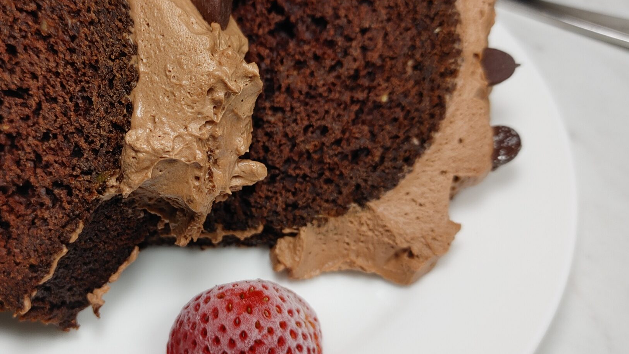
So how far away from us is the second slice of chocolate cake @ (351, 78) in this picture?
A) 94.3 centimetres
B) 48.1 centimetres
C) 12.5 centimetres
D) 24.5 centimetres

D

Depth reading at the red strawberry @ (247, 344)?
A) 22.2 centimetres
B) 11.2 centimetres

A

